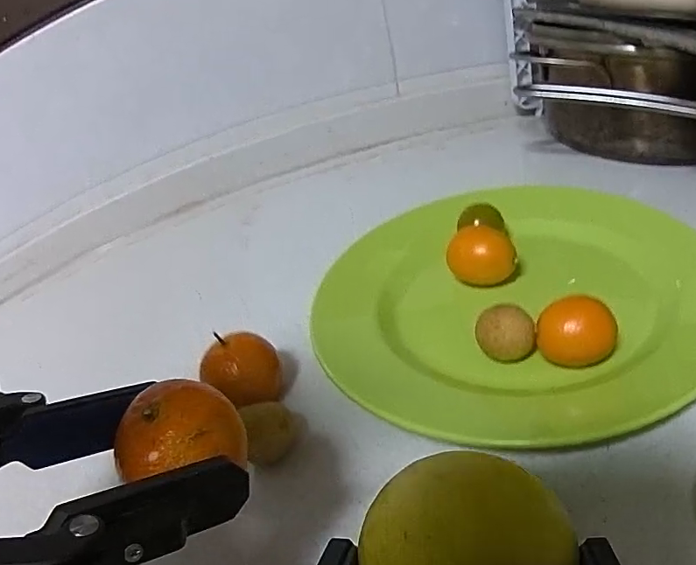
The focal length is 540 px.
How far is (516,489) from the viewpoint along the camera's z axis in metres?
0.097

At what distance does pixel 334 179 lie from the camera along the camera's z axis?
0.500 meters

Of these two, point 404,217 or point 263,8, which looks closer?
point 404,217

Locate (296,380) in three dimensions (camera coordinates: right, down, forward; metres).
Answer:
(-0.027, 0.048, 0.270)

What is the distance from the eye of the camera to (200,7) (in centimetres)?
46.6

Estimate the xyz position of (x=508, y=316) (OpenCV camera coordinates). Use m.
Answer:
(0.069, 0.014, 0.226)

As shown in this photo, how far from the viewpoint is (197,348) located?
32.2 cm

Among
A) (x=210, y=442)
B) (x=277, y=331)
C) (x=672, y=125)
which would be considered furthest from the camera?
(x=672, y=125)

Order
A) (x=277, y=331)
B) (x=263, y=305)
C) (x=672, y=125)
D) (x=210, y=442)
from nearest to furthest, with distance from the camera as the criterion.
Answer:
(x=210, y=442)
(x=277, y=331)
(x=263, y=305)
(x=672, y=125)

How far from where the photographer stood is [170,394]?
0.143m

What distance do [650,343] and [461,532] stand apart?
0.173 m

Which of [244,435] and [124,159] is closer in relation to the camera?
[244,435]

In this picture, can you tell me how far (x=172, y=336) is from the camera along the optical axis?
344 mm

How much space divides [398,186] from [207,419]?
34.1 centimetres

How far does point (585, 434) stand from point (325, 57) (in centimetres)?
46.0

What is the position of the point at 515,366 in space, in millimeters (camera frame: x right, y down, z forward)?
(74, 37, 231)

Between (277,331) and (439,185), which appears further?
(439,185)

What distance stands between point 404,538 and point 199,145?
1.657ft

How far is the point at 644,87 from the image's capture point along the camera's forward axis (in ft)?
1.184

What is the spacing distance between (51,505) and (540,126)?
0.531 m

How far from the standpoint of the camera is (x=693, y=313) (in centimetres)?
21.8

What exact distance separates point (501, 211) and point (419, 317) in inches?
4.28

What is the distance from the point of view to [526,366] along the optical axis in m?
0.229
